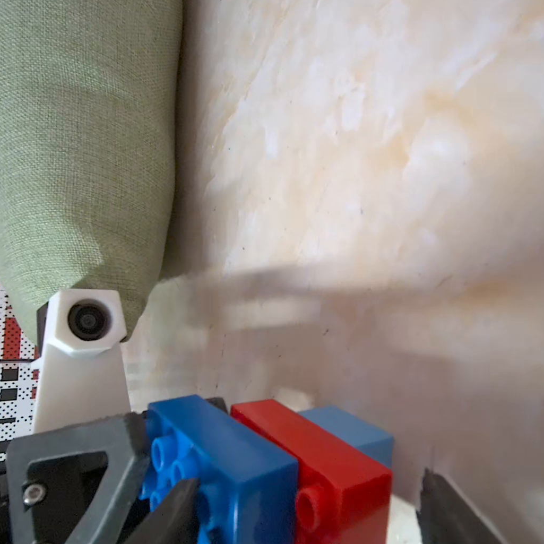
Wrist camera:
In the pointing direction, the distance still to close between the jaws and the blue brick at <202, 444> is 1.3 cm.
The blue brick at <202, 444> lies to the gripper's left.
